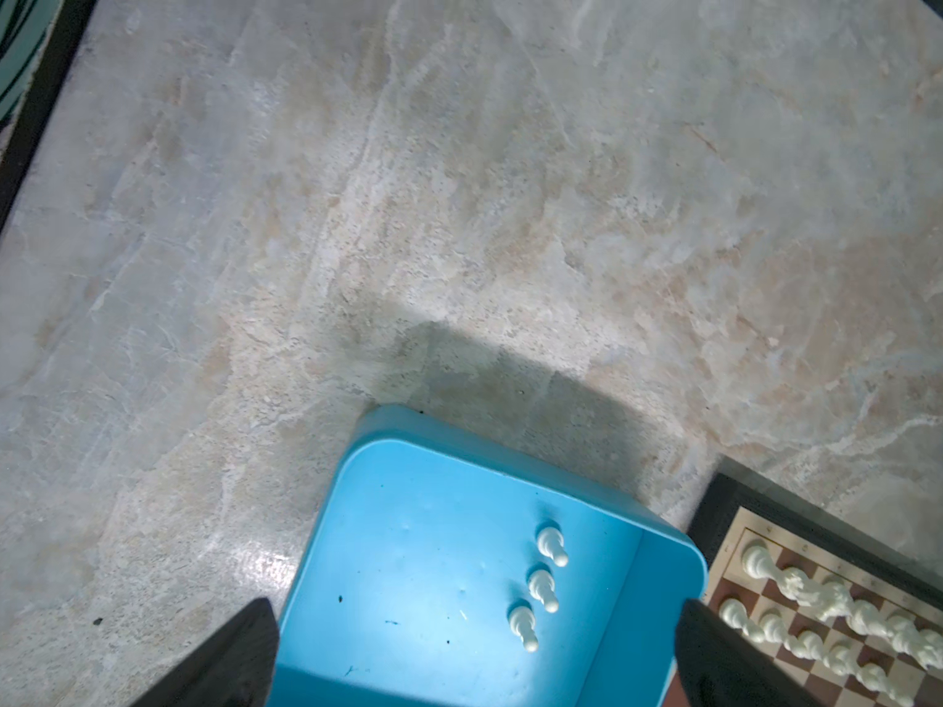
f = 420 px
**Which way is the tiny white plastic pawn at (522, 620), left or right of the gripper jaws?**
Right.

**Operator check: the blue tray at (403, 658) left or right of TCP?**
Left.

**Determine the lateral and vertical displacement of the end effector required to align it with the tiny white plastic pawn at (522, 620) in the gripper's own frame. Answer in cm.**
3.0 cm right, then 13.7 cm down.

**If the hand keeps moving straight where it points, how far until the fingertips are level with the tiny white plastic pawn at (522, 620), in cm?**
9.6 cm.

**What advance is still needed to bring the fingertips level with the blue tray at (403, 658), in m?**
0.087 m.

